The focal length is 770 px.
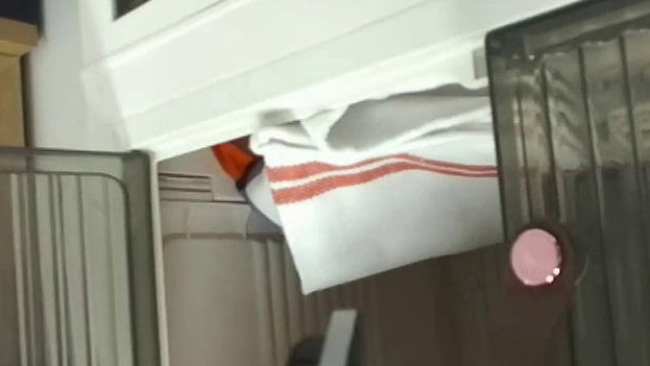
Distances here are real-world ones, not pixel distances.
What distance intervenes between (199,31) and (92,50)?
73 millimetres

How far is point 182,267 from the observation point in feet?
1.305

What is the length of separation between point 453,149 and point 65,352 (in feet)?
0.590

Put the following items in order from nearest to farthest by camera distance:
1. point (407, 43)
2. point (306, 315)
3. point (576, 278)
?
point (576, 278), point (407, 43), point (306, 315)

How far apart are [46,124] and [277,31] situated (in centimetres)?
88.4

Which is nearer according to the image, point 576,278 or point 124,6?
point 576,278

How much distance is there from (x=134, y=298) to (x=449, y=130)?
16.3 centimetres

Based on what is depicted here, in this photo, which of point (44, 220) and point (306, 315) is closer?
point (44, 220)

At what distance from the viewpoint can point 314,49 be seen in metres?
0.247

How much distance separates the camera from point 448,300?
54.0 cm

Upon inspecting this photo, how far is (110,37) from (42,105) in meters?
0.809

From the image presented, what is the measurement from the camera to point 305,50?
0.822 feet

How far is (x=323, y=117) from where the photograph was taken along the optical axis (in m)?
0.273

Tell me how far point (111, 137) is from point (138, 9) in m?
0.061

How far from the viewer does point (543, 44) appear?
0.202m

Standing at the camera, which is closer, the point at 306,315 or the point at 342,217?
the point at 342,217

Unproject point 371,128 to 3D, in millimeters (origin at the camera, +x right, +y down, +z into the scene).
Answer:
(17, -19, 276)

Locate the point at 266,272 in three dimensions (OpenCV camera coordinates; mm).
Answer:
(-33, 52, 443)

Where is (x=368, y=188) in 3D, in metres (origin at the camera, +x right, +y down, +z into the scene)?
(0.021, 0.003, 0.360)

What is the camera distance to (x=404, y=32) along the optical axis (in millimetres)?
220

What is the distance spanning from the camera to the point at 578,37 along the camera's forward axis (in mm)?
197

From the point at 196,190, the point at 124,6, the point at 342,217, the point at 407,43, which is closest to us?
the point at 407,43

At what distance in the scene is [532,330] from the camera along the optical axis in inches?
7.52
